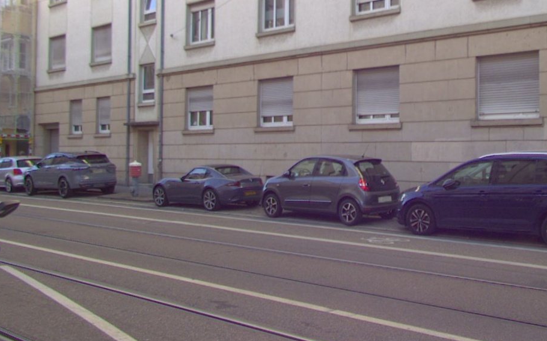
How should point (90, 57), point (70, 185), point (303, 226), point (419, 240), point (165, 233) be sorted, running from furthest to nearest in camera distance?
point (90, 57), point (70, 185), point (303, 226), point (165, 233), point (419, 240)

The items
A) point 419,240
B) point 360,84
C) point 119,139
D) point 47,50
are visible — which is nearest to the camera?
point 419,240

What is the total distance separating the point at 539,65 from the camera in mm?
13780

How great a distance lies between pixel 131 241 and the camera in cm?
1077

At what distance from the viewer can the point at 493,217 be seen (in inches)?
416

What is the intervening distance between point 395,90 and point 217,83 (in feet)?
25.4

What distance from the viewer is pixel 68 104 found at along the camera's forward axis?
1197 inches

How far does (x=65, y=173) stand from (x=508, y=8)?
15953 mm

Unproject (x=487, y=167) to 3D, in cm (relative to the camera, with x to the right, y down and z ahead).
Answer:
(455, -5, 1230)

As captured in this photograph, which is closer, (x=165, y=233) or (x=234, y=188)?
(x=165, y=233)

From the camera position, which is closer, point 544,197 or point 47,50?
point 544,197

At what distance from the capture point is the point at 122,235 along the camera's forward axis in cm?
1166

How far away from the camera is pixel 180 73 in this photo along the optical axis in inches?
944

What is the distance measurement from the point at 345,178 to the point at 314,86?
620cm

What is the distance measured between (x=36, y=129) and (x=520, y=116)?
26.0m

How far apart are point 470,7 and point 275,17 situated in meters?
7.62

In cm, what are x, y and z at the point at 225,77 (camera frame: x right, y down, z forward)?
(-170, -330, 2213)

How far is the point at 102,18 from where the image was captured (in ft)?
92.7

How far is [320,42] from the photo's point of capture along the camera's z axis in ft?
61.8

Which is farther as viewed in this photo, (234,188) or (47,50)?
(47,50)

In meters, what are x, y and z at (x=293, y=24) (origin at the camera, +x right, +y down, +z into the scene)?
(0.68, -4.76, 19.87)

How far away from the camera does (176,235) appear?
11.5 meters

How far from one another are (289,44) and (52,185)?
1022 centimetres
